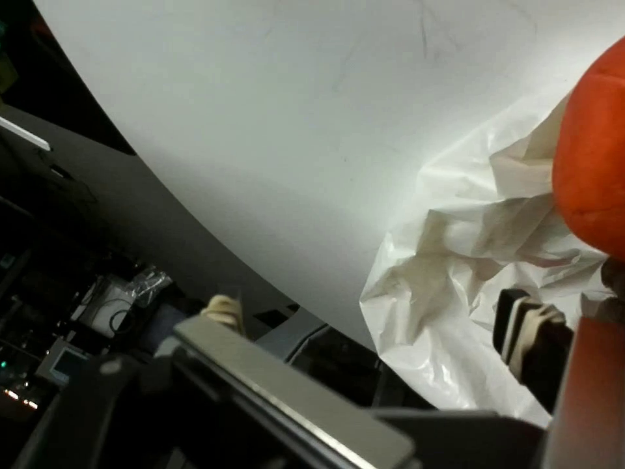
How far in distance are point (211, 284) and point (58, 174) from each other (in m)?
1.370

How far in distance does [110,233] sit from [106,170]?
103.7cm

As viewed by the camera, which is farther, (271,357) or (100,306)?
(100,306)

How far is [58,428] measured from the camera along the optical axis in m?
0.082

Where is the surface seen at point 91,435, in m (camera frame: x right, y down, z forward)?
(-0.038, 0.035, 0.080)

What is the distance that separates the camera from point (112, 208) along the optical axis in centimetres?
312.8

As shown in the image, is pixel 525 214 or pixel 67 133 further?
pixel 67 133

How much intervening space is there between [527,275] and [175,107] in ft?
0.771

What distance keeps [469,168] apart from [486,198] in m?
0.018

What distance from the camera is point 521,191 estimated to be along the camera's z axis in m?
0.204

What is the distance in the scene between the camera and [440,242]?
0.266 m

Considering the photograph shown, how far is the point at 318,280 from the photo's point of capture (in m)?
0.445

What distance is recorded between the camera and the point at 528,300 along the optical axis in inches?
6.05

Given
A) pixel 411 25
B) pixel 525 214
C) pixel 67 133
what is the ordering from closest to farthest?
1. pixel 411 25
2. pixel 525 214
3. pixel 67 133

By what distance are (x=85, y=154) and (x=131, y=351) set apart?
2.137 meters

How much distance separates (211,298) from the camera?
404.7 cm

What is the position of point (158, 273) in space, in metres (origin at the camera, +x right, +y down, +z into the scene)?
(-1.311, 0.335, 3.981)

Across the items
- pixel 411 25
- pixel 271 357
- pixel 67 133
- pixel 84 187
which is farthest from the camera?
pixel 84 187

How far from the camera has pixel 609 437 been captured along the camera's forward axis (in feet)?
0.267

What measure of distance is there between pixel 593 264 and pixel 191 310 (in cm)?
442.2

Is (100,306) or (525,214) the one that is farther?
(100,306)

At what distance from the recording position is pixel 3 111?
2535 millimetres

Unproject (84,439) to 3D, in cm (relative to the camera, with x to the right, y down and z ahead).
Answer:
(-3.9, 3.5, 7.9)
